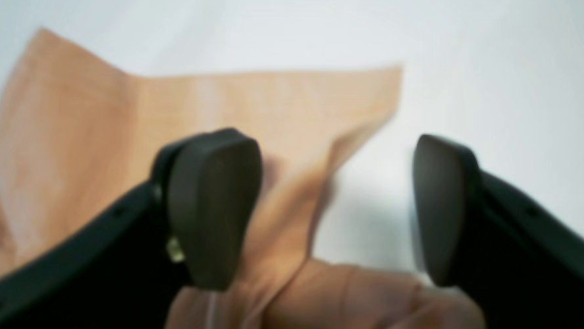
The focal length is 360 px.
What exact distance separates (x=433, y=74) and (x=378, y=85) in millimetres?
23

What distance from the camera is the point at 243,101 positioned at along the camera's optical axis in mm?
163

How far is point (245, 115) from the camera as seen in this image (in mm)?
161

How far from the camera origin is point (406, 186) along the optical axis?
0.465 ft

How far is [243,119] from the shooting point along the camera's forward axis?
0.528 ft

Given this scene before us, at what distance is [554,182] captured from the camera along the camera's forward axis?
0.126m

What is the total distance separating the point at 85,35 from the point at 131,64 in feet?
0.118

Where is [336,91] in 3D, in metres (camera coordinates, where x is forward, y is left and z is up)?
(0.152, -0.019, 0.031)

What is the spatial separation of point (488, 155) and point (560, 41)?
0.179 feet

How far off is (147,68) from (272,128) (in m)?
0.075

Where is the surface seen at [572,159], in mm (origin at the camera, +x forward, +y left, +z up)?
(126, -105, 2)

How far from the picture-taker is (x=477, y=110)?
5.48 inches

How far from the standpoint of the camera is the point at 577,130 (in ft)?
0.418

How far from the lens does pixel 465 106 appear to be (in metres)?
0.141

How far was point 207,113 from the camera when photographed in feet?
0.542

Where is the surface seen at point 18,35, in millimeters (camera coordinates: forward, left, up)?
(218, 151, 71)
